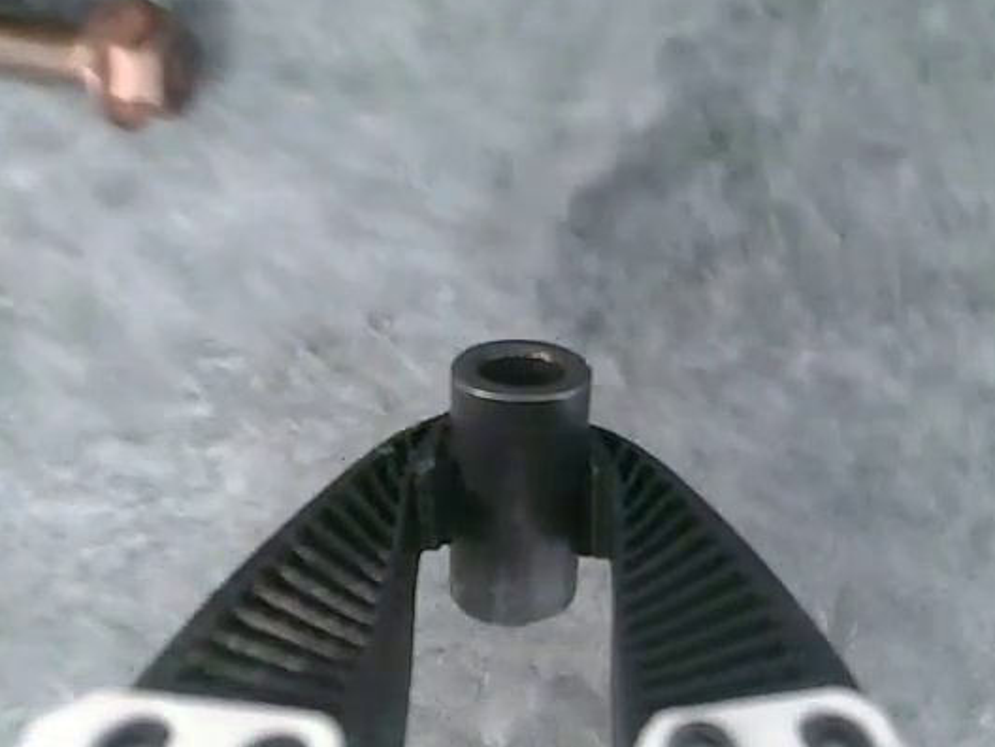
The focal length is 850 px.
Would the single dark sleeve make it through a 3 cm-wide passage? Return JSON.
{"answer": true}
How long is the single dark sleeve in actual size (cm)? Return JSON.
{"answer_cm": 3.9}
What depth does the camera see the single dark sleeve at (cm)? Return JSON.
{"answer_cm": 11.1}
